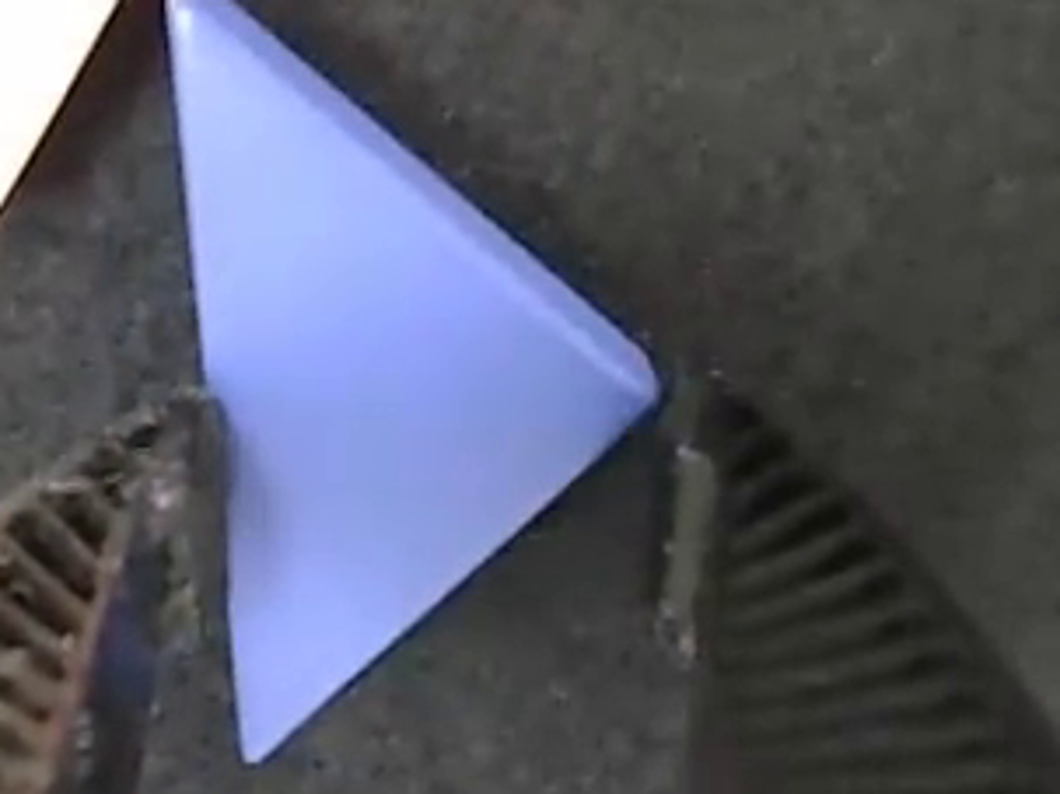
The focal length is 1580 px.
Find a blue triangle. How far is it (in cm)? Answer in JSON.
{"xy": [411, 383], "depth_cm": 11.8}
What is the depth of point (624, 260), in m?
0.123
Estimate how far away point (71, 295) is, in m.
0.126
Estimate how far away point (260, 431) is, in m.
0.121
